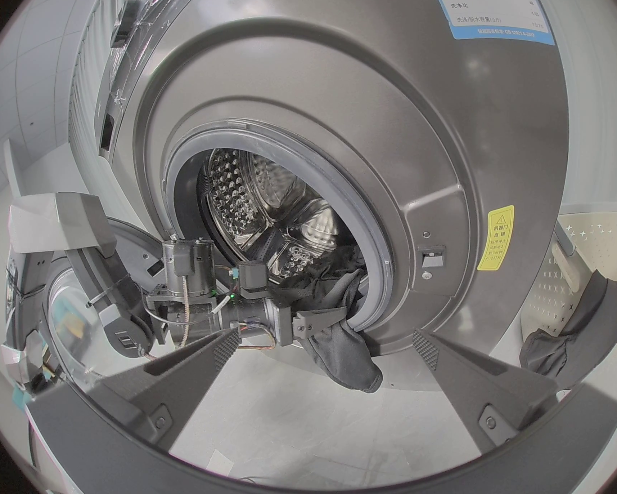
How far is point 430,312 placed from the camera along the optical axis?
0.168 m

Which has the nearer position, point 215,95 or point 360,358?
point 215,95

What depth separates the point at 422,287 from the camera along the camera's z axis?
6.04 inches

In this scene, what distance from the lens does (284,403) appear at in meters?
0.478

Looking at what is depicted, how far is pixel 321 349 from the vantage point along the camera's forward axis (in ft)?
0.830

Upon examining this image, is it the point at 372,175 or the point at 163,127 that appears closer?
the point at 372,175

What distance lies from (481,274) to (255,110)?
21.4cm

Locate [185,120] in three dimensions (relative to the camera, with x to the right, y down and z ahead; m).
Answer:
(-0.120, -0.119, 0.139)

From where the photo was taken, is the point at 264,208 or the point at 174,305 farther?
the point at 264,208

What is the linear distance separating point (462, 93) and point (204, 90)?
0.585ft

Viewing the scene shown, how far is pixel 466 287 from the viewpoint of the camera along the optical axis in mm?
128

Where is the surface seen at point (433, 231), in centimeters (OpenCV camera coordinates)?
(8.9, -1.0, 11.7)

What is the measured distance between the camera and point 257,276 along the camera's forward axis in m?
0.216

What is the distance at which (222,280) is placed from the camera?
1.130 ft

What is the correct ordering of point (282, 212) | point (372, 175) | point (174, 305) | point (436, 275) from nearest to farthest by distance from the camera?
point (372, 175) → point (436, 275) → point (174, 305) → point (282, 212)

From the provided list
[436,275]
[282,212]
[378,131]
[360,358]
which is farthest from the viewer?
[282,212]

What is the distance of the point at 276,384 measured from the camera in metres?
0.542

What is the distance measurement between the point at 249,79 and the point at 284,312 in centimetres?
21.3

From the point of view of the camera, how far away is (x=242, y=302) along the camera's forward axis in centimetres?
21.3

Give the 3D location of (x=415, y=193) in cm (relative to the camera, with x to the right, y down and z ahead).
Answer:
(6.9, -3.4, 10.7)

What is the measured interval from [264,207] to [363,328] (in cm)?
48.6

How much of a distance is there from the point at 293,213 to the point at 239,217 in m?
0.160

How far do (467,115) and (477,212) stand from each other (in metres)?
0.060
